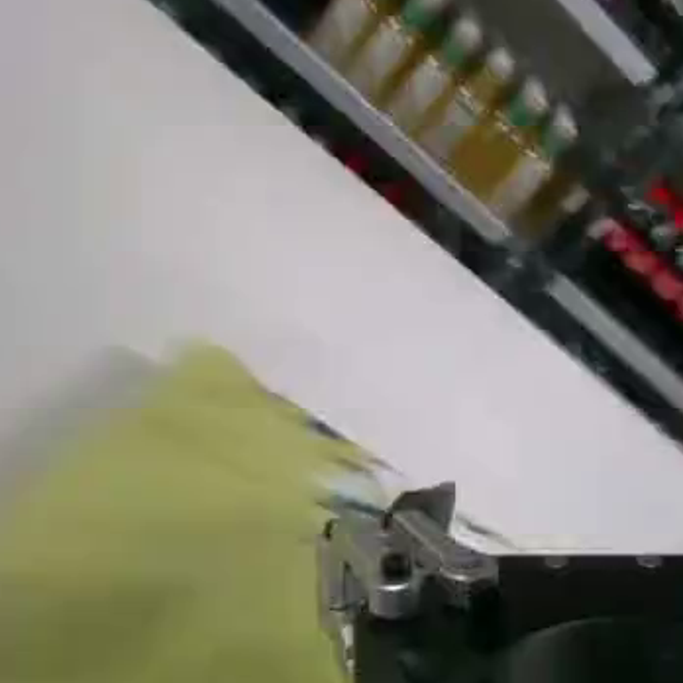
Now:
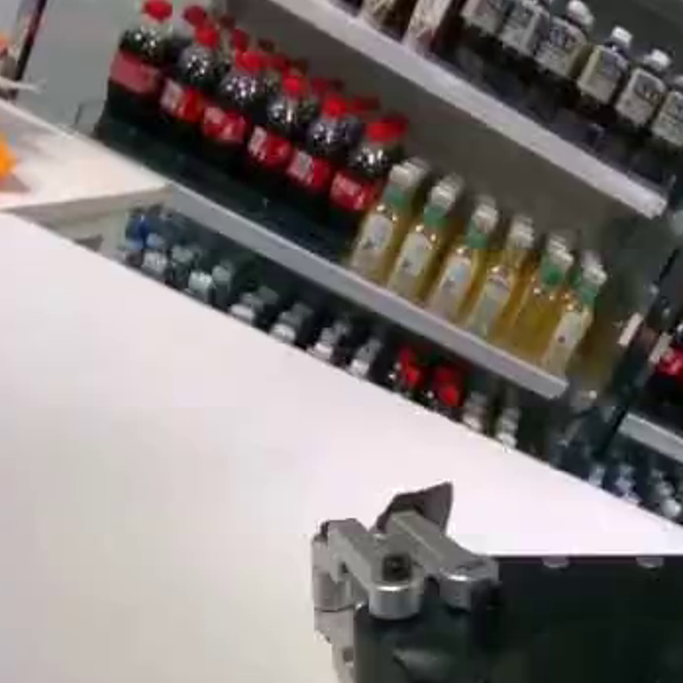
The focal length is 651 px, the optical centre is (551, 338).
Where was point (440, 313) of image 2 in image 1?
[398, 122]
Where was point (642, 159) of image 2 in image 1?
[644, 22]
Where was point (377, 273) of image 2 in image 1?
[341, 61]
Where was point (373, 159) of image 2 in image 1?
out of view
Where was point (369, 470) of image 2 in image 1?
[291, 204]
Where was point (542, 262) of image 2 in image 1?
[515, 99]
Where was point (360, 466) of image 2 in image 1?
[281, 198]
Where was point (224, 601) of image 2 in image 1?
[109, 246]
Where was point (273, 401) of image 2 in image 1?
[201, 108]
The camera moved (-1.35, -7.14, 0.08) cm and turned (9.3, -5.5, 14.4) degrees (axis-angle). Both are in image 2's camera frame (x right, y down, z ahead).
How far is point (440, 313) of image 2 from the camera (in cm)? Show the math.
In image 1: (398, 122)
Lens distortion: small
Corrected for the turn = (398, 122) rotated by (-9.3, 5.5, -14.4) degrees = (433, 271)
Shift in y = 271 - 313 = -42 px
Pixels from centre = 271 - 338 = -67 px
Depth = (focal length * move down - pixels from centre * move ahead) / shift = (651 * (-7.14) - (-67) * 0.08) / (-42) = (-4648.14 - (-5.36)) / (-42) = -4642.78 / (-42) = 110.5 cm
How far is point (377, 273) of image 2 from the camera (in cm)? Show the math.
In image 1: (341, 61)
Lens distortion: small
Corrected for the turn = (341, 61) rotated by (-9.3, 5.5, -14.4) degrees = (371, 231)
Shift in y = 231 - 273 = -42 px
Pixels from centre = 231 - 338 = -107 px
Depth = (focal length * move down - pixels from centre * move ahead) / shift = (651 * (-7.14) - (-107) * 0.08) / (-42) = (-4648.14 - (-8.56)) / (-42) = -4639.58 / (-42) = 110.5 cm
